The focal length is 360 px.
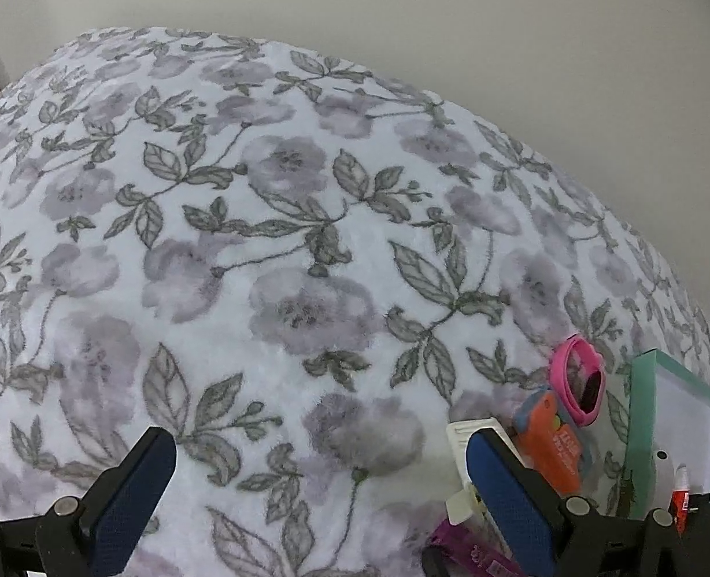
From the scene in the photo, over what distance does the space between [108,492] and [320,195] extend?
0.222 meters

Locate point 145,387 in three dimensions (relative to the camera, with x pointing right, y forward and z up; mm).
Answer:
(-114, 165, -52)

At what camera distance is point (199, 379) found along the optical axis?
0.175 metres

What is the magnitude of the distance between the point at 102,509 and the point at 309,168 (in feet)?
0.813

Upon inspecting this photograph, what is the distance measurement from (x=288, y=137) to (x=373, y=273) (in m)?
0.138

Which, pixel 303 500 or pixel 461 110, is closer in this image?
pixel 303 500

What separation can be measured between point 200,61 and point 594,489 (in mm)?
546

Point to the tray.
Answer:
[638,443]

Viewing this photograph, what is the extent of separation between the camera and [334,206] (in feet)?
0.805

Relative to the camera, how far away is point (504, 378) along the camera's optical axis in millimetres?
215

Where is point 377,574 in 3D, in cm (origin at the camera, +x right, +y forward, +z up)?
(1.7, 14.7, -15.3)

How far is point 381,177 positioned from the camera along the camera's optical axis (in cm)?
26.7

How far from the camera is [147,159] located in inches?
9.30

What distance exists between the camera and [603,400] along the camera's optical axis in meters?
0.226

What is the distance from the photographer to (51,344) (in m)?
0.159

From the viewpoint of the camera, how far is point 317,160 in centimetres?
26.3

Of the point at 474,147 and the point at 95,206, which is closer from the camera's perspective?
the point at 95,206

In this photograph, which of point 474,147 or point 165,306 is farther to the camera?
point 474,147
